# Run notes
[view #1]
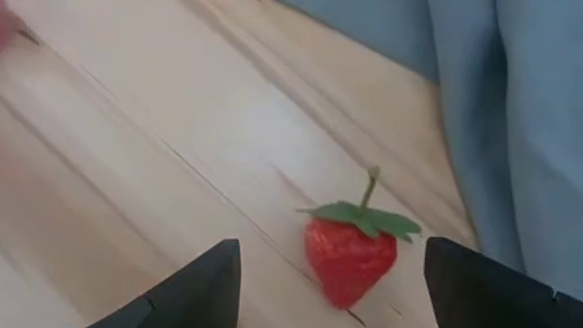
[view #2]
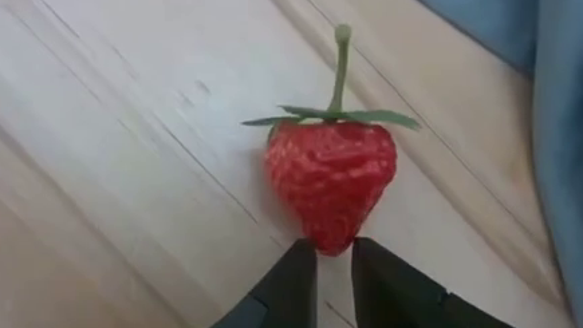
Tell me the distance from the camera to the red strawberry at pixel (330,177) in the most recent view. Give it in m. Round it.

0.10 m

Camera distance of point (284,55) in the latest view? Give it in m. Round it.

0.13 m

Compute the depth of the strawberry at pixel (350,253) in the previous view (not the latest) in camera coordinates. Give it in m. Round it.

0.14 m

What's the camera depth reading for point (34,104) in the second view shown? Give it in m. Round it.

0.11 m

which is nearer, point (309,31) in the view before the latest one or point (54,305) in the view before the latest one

point (54,305) in the view before the latest one

